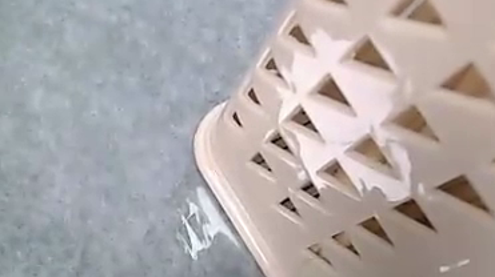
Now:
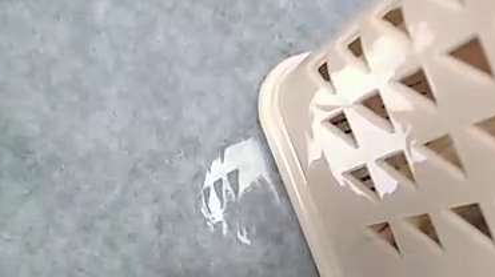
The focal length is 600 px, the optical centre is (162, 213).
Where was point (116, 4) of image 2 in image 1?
[50, 90]
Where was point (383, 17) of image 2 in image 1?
[264, 67]
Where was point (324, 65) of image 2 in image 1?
[236, 114]
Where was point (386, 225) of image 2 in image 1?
[320, 246]
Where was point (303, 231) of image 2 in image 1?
[257, 261]
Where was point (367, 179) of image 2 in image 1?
[293, 207]
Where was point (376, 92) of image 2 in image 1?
[276, 131]
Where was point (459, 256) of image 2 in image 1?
[374, 264]
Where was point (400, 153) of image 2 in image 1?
[307, 181]
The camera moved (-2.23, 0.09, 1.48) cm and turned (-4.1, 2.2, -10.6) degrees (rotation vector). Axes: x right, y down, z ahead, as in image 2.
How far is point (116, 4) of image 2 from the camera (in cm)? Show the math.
Same point in image 1: (50, 90)
Lens distortion: small
Corrected for the turn = (50, 90) rotated by (4.1, -2.2, 10.6) degrees = (53, 22)
Shift in x = 53 − 116 = -63 px
Pixels from centre = 53 − 162 = -109 px
Depth = (focal length × move right − pixels from centre × move ahead) ÷ shift = (600 × (-2.23) − (-109) × 1.48) ÷ (-63) = (-1338 − (-161.32)) ÷ (-63) = -1176.68 ÷ (-63) = 18.7 cm
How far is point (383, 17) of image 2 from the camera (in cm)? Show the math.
Same point in image 1: (264, 67)
Lens distortion: small
Corrected for the turn = (264, 67) rotated by (4.1, -2.2, 10.6) degrees = (272, 42)
Shift in x = 272 − 383 = -111 px
Pixels from centre = 272 − 162 = 110 px
Depth = (focal length × move right − pixels from centre × move ahead) ÷ shift = (600 × (-2.23) − 110 × 1.48) ÷ (-111) = (-1338 − 162.8) ÷ (-111) = -1500.8 ÷ (-111) = 13.5 cm
